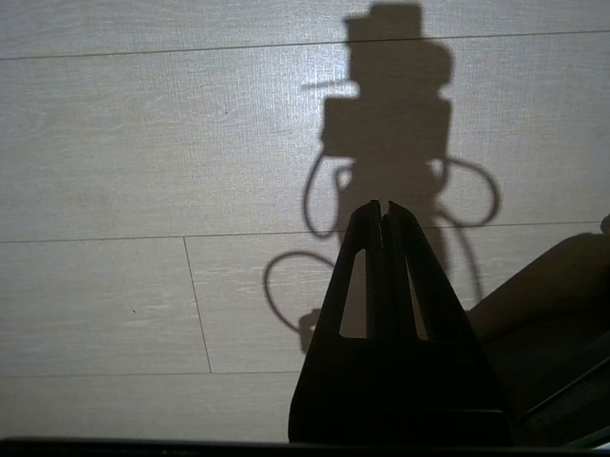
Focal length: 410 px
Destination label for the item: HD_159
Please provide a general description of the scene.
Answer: The camera looks down past a two-fingered gripper towards a floor made of planks. A shadow with several looping cable shapes falls across the planks. Part of what appears to be a person's limb is visible at the right side.
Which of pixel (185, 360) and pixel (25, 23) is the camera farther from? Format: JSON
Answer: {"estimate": "pixel (185, 360)"}
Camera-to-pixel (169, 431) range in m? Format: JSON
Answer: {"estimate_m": 0.608}
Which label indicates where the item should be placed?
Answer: HD_159
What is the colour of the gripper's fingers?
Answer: The gripper's fingers are black.
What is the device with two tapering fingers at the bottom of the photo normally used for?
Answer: Gripping and picking up objects
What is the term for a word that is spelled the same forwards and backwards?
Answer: Such a word is called a palindrome.
